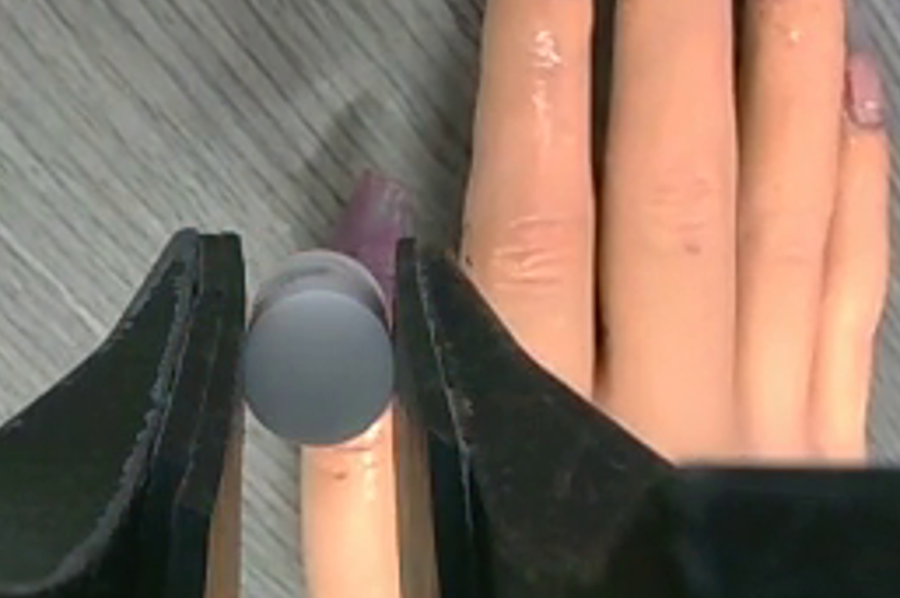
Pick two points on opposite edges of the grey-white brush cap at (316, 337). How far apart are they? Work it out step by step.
Physical size: about 2.1 cm
Opposite edges: (316, 253), (316, 445)
Apparent size = 445 - 253 = 192 px
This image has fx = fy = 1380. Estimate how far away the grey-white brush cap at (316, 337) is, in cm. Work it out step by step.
Depth = focal length * physical size / apparent size = 1380 * 2.1 / 192 = 15.1 cm
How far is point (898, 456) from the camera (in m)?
0.230
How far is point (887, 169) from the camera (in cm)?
19.8
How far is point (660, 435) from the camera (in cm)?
18.7
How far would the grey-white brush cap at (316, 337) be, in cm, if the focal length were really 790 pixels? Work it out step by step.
Depth = focal length * physical size / apparent size = 790 * 2.1 / 192 = 8.6 cm
